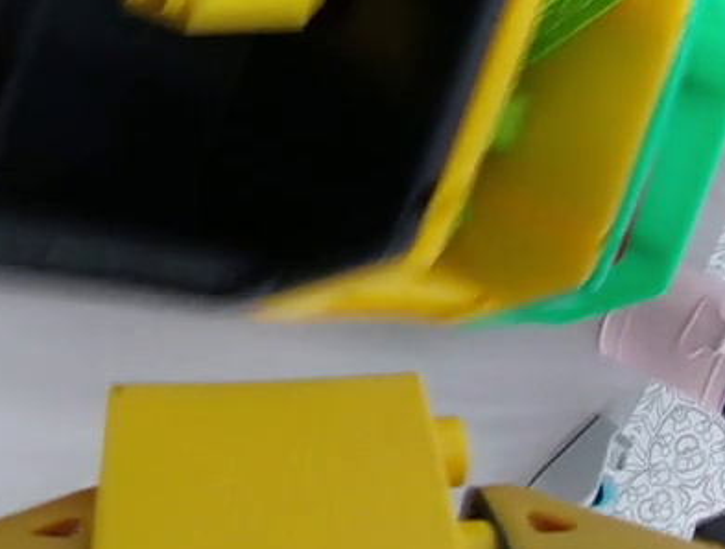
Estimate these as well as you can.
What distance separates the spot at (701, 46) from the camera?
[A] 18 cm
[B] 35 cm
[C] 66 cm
[B]
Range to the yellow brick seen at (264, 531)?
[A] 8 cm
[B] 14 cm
[A]
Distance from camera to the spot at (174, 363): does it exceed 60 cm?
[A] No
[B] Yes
[A]
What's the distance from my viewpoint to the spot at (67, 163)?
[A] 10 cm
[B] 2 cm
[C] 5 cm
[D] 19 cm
[D]
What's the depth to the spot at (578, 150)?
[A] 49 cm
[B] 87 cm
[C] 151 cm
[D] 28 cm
[D]
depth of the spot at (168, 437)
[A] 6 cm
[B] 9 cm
[B]
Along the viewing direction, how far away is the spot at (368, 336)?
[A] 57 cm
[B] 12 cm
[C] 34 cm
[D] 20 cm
[C]
